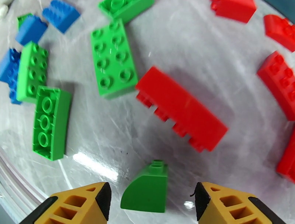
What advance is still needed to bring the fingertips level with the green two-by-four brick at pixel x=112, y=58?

0.062 metres

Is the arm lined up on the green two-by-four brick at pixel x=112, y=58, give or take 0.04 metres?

no

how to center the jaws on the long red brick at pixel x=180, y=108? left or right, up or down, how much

right: 0.015 metres / up: 0.044 metres

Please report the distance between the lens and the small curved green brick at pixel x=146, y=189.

0.090 metres

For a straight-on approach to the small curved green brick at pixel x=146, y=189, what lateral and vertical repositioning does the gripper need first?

left: 0.005 metres / up: 0.000 metres

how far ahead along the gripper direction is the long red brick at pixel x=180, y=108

0.026 metres

